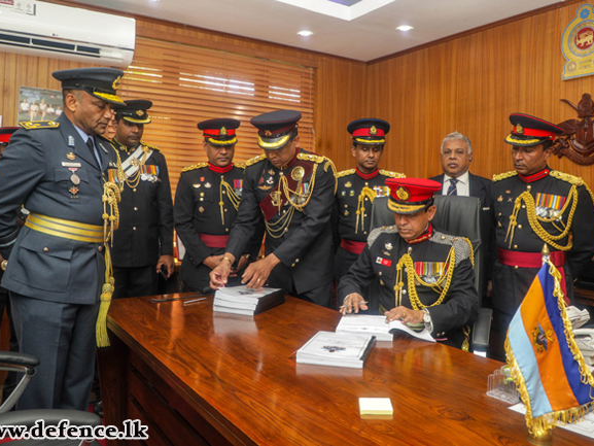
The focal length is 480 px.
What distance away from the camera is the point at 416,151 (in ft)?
16.7

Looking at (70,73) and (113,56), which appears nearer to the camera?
(70,73)

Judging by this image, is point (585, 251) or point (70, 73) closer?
point (70, 73)

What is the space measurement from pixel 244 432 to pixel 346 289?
1293mm

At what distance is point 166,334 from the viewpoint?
1.75m

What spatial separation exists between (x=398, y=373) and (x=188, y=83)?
380 centimetres

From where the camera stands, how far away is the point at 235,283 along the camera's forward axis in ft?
10.2

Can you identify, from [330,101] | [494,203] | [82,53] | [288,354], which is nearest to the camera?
[288,354]

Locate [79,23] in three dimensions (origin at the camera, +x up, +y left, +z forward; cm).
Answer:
(150, 163, 361)

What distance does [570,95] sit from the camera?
146 inches

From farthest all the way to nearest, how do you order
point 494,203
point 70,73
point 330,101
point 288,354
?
point 330,101 → point 494,203 → point 70,73 → point 288,354

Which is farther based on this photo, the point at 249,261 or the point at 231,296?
the point at 249,261

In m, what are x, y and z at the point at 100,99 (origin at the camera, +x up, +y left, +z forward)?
(0.53, 0.84, 2.05)

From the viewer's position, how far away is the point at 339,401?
1.18m

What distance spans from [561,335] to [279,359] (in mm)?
772

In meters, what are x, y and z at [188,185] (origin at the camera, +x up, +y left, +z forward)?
(0.25, 0.73, 3.25)

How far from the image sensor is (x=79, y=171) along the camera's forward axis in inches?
79.9

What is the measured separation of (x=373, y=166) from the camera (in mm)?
3229

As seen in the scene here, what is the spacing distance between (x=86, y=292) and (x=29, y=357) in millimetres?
568

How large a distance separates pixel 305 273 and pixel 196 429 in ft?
4.04

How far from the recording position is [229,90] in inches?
185

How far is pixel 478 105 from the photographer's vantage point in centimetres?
441

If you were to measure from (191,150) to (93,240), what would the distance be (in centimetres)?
257
